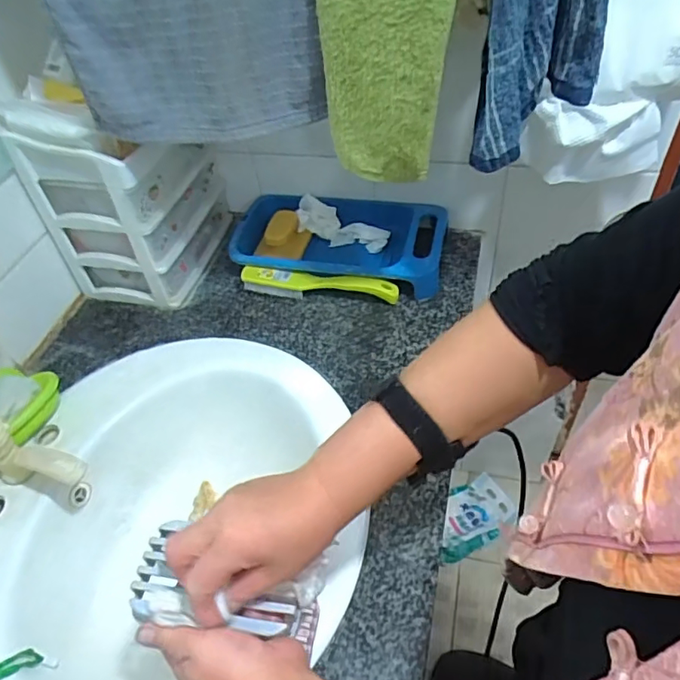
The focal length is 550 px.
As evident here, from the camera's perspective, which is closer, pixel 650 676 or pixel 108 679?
pixel 650 676

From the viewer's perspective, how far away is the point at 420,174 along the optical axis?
576mm

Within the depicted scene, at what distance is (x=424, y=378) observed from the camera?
0.371 m

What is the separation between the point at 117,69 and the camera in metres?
0.574

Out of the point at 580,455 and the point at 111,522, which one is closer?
the point at 580,455

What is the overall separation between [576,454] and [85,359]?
2.270ft

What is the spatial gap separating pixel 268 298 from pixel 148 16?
38.9 centimetres

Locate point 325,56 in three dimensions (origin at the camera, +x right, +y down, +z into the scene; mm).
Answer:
(-14, -269, 517)

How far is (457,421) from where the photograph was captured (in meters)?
0.371

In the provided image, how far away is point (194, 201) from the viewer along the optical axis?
2.789 feet

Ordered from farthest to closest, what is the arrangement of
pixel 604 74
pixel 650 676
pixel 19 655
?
pixel 604 74, pixel 19 655, pixel 650 676

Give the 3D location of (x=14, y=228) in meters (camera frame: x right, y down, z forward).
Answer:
(-0.470, -0.161, 0.788)

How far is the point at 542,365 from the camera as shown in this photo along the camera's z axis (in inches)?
13.93

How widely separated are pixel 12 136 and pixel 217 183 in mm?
311

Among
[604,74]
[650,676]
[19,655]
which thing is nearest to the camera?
[650,676]

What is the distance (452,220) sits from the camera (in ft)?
2.909

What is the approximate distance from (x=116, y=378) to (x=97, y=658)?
33.1cm

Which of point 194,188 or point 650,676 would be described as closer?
point 650,676

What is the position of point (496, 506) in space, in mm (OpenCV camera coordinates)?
(386, 410, 1343)

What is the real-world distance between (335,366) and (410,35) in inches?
15.64

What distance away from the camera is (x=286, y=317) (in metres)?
0.790

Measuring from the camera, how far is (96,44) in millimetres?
561
